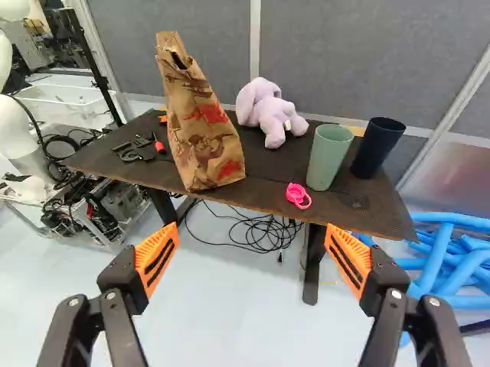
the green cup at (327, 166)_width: 8 cm
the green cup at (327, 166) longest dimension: 18 cm
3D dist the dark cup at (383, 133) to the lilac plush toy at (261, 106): 44 cm
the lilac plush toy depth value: 72 cm
